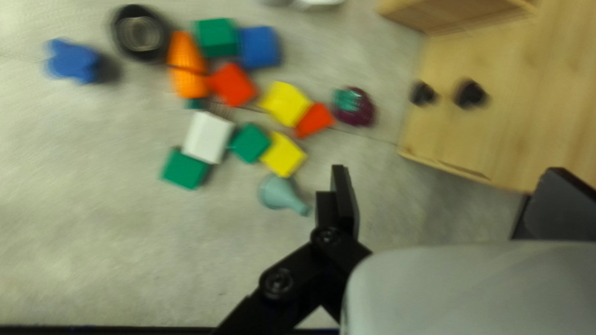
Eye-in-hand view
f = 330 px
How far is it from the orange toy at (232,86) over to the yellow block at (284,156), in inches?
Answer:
4.0 inches
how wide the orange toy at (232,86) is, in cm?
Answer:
3.9 centimetres
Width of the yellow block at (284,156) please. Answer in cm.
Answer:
4.3 centimetres
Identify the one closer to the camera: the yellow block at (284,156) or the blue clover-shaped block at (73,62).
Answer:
the blue clover-shaped block
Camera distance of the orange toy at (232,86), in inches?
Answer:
14.4 inches
